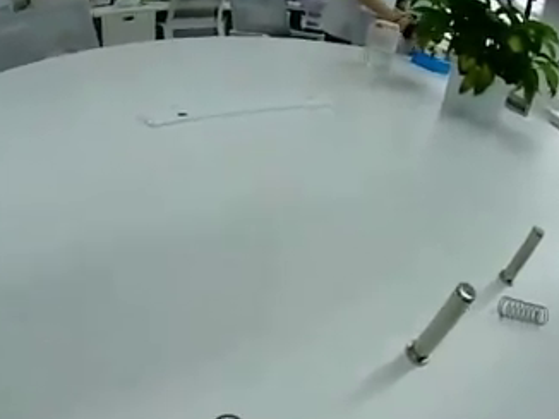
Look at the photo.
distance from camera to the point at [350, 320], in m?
0.208 m
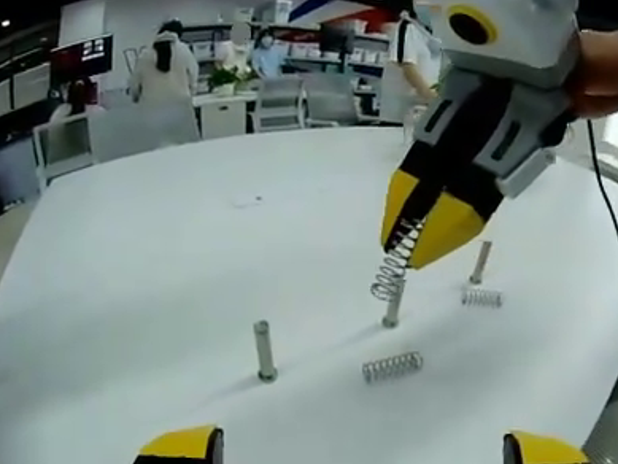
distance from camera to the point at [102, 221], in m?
0.539 m
